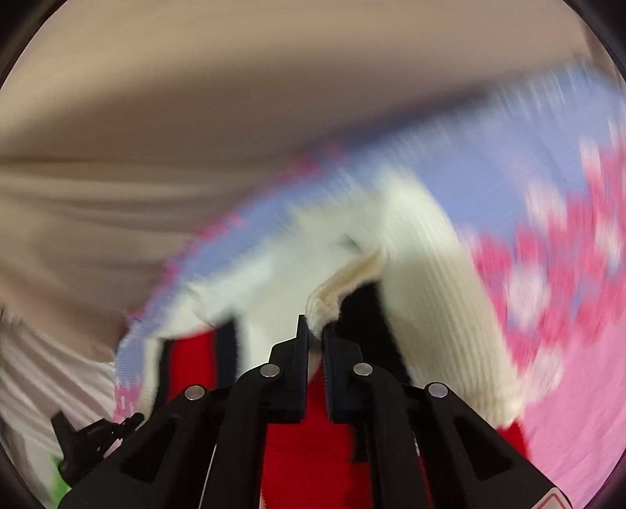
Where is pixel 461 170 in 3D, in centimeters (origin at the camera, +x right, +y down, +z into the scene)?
(13.3, -8.5, 17.7)

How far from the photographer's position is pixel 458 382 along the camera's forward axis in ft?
0.323

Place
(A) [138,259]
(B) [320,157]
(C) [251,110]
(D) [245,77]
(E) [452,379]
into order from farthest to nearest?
1. (A) [138,259]
2. (B) [320,157]
3. (C) [251,110]
4. (D) [245,77]
5. (E) [452,379]

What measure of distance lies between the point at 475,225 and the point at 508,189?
50mm

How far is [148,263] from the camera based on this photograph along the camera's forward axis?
18.68 inches

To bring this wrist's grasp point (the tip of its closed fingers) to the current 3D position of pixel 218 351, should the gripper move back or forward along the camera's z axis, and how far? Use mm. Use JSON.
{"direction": "forward", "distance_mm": 115}

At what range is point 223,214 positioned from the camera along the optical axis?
1.322 feet

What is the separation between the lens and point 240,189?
15.12 inches

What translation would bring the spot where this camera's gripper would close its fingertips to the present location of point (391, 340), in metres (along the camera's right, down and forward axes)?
(0.046, 0.009, 0.009)

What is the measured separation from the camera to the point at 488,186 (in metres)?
0.157

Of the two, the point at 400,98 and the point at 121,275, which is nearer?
the point at 400,98

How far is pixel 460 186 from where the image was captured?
17.3 cm

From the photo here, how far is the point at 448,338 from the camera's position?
0.358 ft

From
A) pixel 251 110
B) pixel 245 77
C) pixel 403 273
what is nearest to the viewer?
pixel 403 273

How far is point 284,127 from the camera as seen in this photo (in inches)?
11.94

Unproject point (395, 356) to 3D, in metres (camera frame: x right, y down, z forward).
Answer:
(0.049, 0.054, 0.133)

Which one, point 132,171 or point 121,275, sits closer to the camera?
point 132,171

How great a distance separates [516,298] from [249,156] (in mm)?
367

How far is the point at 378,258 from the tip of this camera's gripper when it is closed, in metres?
0.063

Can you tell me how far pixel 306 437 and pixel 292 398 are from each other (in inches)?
4.53

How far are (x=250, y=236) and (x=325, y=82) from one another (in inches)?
8.86

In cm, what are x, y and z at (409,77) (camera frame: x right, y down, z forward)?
(12.8, -24.9, 23.1)

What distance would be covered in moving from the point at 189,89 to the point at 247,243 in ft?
0.706

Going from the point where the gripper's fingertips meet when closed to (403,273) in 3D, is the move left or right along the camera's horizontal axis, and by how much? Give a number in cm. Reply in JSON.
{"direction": "right", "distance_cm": 5.4}

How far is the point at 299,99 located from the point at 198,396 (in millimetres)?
326

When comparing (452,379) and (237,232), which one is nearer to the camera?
(452,379)

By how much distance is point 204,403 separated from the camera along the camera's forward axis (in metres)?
0.065
